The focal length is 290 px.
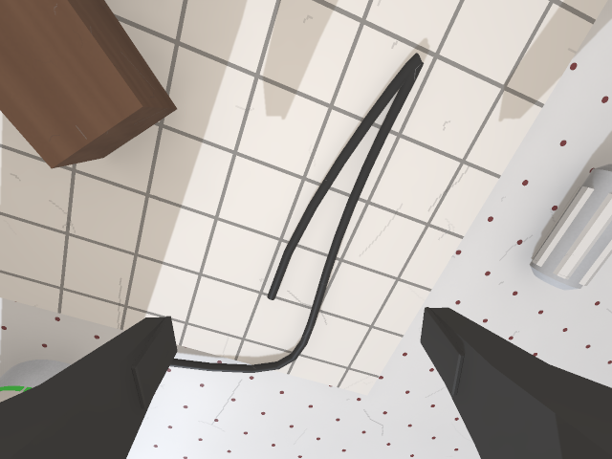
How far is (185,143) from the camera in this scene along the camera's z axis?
0.347ft

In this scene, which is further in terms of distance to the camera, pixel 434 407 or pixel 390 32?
pixel 434 407

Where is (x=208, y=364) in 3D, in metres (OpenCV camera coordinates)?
(-0.046, 0.064, 0.140)

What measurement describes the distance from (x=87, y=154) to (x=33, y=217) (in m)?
0.048

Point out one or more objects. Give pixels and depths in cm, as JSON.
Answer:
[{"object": "block", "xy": [75, 79], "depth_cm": 7.7}]

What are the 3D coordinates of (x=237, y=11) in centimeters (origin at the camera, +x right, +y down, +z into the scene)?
(-2.1, -6.8, 9.2)

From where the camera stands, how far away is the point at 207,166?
109mm

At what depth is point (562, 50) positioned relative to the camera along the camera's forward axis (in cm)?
9.8

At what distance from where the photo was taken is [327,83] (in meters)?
0.100

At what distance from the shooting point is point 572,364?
0.493 feet

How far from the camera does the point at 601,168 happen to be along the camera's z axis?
0.106 metres

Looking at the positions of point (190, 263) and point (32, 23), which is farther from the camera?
point (190, 263)

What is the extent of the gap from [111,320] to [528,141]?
0.188 metres

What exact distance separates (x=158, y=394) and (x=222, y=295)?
0.072m

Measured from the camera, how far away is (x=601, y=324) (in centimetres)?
14.1

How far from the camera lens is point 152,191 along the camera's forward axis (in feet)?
0.367

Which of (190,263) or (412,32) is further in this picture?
(190,263)

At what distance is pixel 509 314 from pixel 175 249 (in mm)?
153
